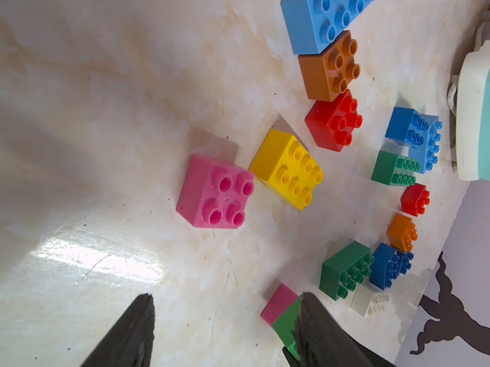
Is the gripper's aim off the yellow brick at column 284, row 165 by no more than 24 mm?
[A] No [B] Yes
A
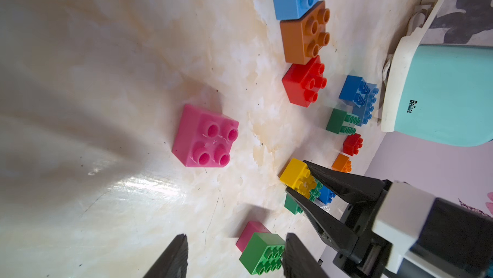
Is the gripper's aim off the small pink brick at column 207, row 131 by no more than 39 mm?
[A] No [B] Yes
A
